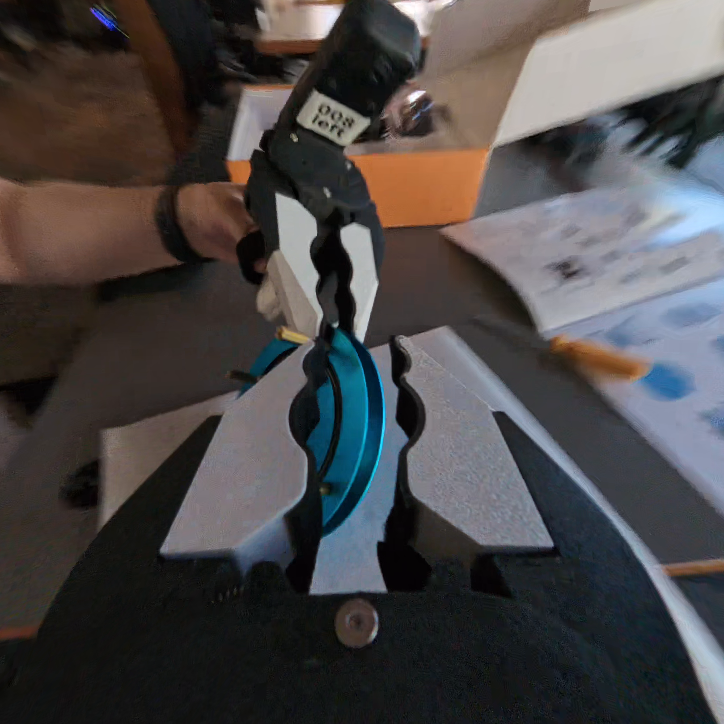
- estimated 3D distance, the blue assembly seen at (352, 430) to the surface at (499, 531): 103 mm
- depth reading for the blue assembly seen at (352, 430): 164 mm
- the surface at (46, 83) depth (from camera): 4121 mm
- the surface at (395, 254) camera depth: 424 mm
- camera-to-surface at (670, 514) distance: 224 mm
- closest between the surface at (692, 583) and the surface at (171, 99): the surface at (692, 583)
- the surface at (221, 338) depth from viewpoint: 325 mm
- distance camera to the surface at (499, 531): 65 mm
